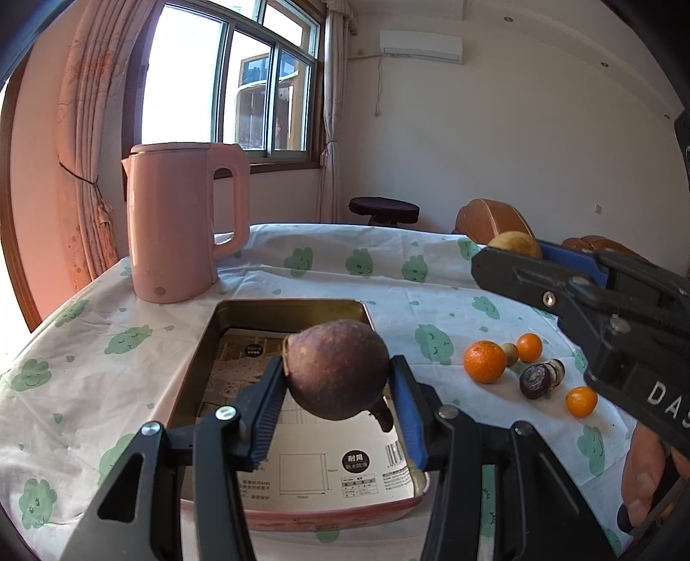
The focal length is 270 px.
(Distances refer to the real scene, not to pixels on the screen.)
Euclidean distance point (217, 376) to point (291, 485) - 12.3cm
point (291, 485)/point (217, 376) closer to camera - Point (291, 485)
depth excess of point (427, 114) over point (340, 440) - 178.7cm
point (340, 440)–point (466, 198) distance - 260.9cm
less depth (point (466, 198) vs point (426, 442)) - Point (426, 442)
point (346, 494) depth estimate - 13.7cm
